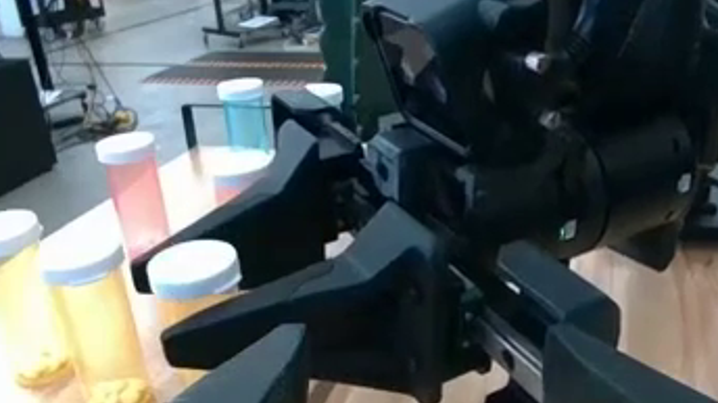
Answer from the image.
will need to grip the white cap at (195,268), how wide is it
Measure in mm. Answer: Just about 25 millimeters.
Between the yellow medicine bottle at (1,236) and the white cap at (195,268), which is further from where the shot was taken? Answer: The more distant is the yellow medicine bottle.
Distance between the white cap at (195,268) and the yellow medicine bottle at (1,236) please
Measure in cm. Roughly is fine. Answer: Roughly 8 centimeters in a straight line.
